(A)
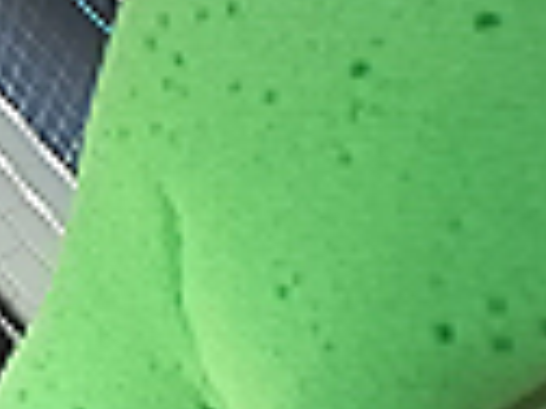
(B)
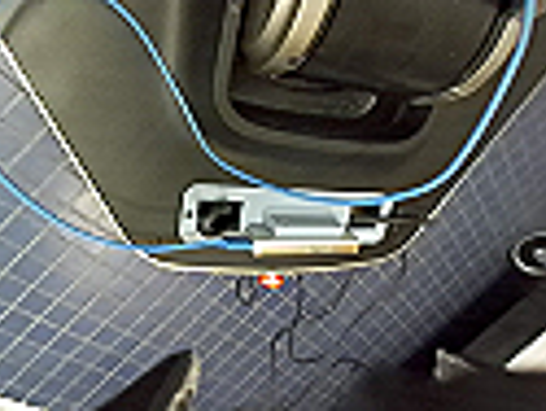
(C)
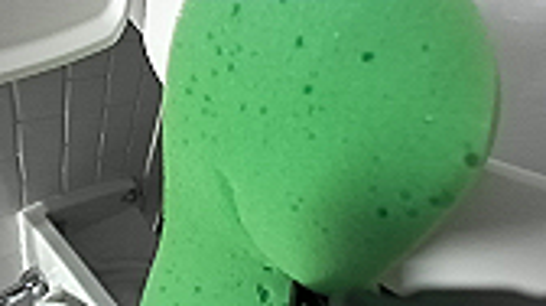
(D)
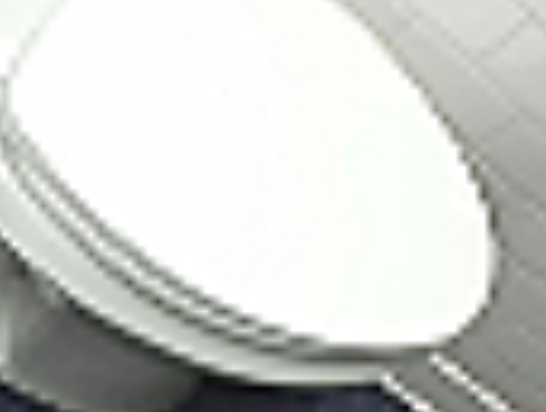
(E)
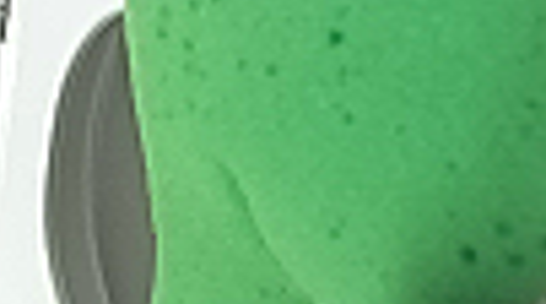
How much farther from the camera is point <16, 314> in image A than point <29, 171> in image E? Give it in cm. 62.9 centimeters
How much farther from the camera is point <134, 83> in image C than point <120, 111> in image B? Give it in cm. 38.6 centimeters
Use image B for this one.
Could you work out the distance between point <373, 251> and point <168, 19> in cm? 29.8 centimeters
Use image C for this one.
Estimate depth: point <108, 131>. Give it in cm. 69.3 centimeters
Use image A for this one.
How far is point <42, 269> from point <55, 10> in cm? 47.8 centimeters
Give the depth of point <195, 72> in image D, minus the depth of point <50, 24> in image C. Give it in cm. 50.7 centimeters
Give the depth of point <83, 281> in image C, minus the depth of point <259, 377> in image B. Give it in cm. -43.4 centimeters
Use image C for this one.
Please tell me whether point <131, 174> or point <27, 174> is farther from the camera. point <131, 174>
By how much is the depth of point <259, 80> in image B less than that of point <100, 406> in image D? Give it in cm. 65.3 centimeters
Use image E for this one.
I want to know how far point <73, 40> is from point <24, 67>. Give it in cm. 5.1 centimeters
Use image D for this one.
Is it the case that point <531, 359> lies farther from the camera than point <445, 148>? yes
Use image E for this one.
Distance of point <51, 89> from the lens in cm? 32.0 centimeters
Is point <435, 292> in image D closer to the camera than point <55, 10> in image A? yes
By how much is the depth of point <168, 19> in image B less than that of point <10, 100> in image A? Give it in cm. 87.5 centimeters
